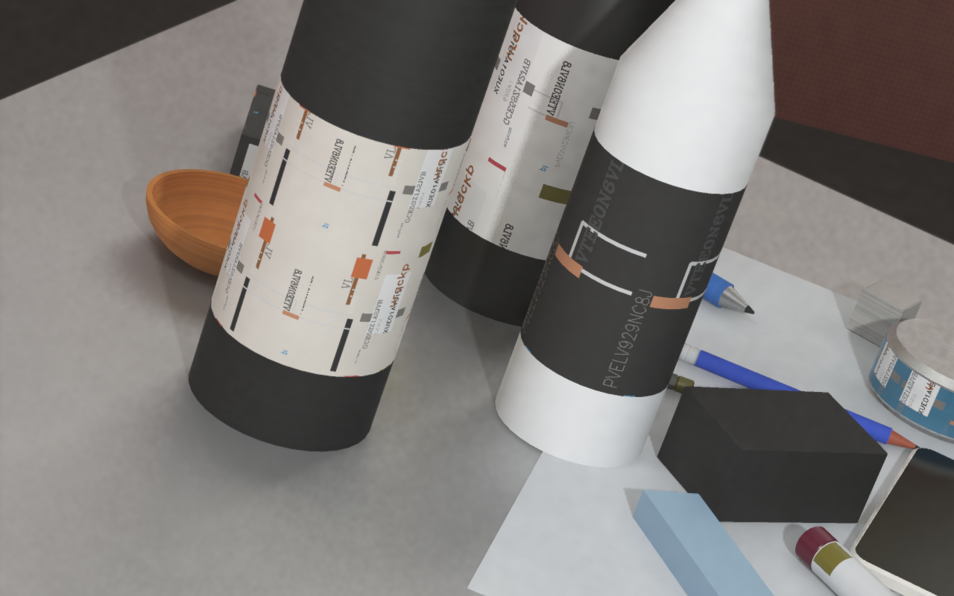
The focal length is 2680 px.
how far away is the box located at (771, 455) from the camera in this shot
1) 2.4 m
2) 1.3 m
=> 2) 1.3 m
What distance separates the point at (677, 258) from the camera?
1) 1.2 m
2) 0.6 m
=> 1) 1.2 m
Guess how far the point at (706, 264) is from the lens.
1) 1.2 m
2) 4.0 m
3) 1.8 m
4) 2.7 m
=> 1) 1.2 m
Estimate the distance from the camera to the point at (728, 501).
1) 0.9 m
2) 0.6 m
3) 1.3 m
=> 3) 1.3 m
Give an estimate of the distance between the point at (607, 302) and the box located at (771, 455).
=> 0.1 m
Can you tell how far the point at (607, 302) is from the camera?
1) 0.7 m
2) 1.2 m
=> 2) 1.2 m
